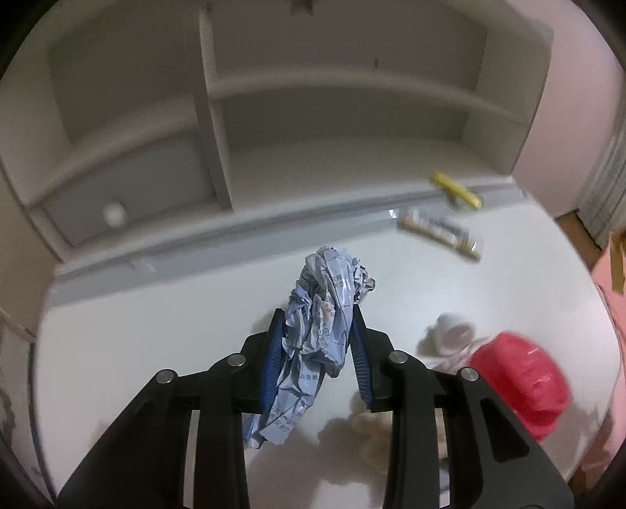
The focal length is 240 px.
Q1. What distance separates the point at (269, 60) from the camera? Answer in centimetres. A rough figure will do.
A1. 24 centimetres or so.

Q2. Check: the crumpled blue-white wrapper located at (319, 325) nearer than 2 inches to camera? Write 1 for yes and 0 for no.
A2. 0

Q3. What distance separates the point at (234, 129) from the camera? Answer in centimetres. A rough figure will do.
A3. About 30 centimetres from the camera.

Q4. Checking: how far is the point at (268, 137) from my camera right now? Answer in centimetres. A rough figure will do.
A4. That's 33 centimetres.

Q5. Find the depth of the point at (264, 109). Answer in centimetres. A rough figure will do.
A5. It's roughly 29 centimetres from the lens.

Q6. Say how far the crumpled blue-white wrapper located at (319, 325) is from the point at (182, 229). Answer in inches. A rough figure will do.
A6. I'd say 8 inches.

